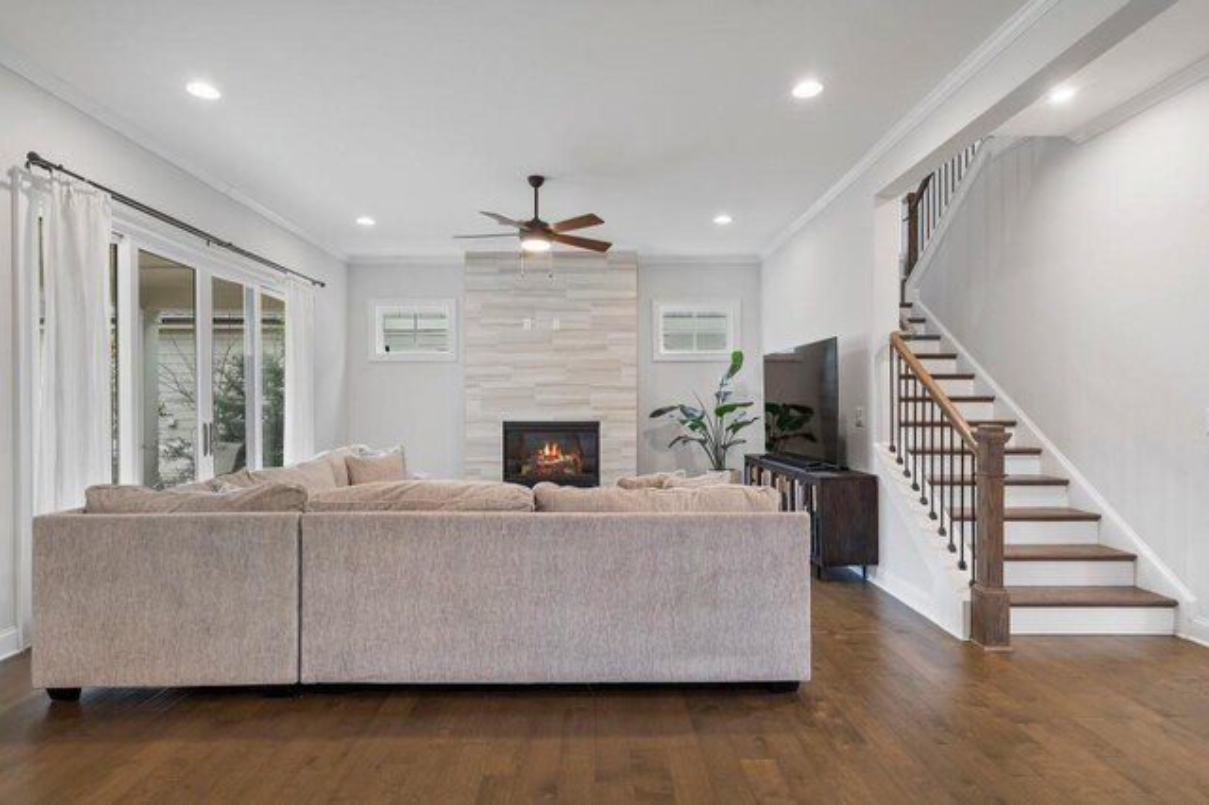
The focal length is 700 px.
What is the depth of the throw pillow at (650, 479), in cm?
314.6
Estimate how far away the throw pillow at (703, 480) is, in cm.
312.7
